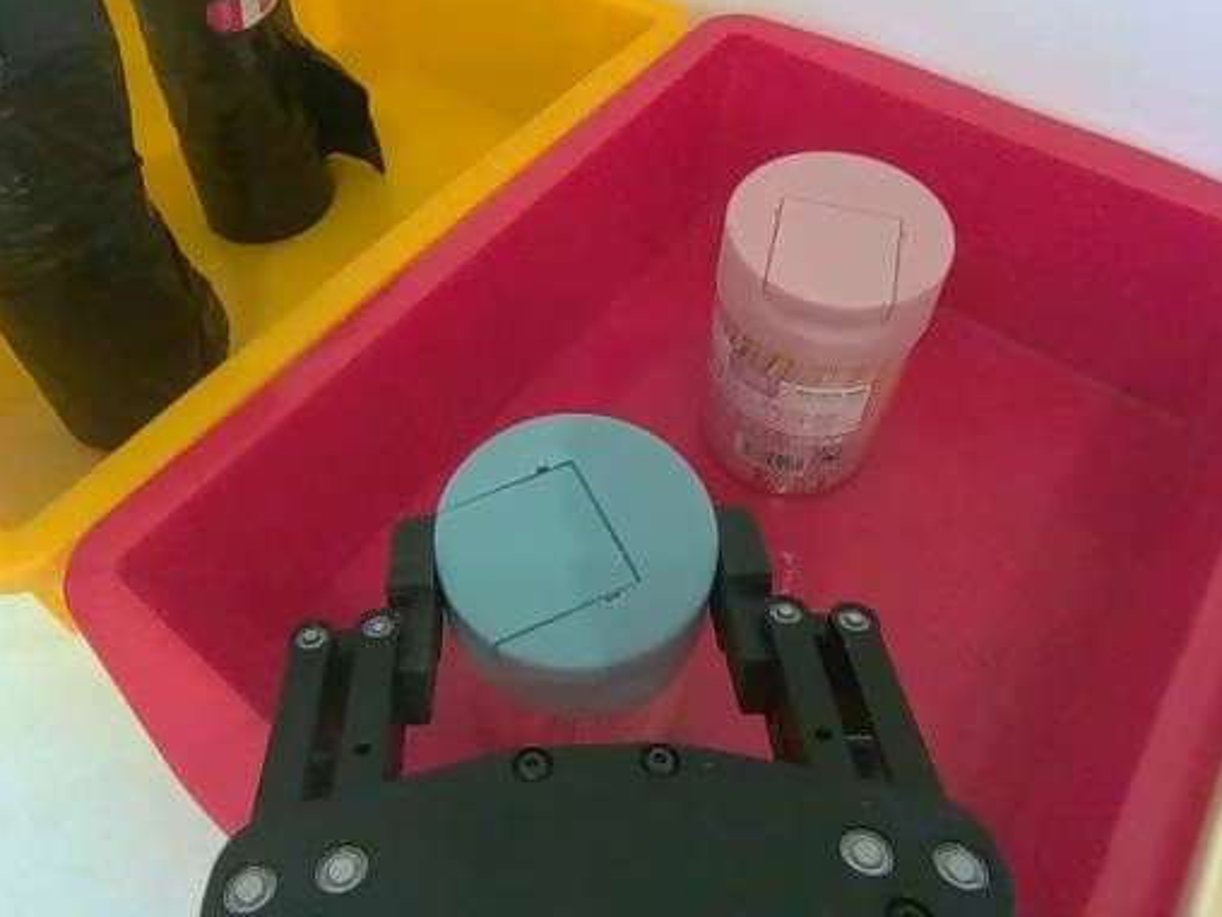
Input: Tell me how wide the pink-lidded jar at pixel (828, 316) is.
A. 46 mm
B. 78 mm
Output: A. 46 mm
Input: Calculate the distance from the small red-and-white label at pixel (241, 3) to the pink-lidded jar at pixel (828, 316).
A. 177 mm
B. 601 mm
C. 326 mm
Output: A. 177 mm
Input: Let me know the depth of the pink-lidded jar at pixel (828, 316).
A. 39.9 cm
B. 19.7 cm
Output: B. 19.7 cm
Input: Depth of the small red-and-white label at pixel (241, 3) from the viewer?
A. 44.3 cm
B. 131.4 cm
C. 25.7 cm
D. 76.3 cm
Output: C. 25.7 cm
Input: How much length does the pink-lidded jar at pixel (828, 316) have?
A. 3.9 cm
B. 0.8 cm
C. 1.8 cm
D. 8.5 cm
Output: D. 8.5 cm
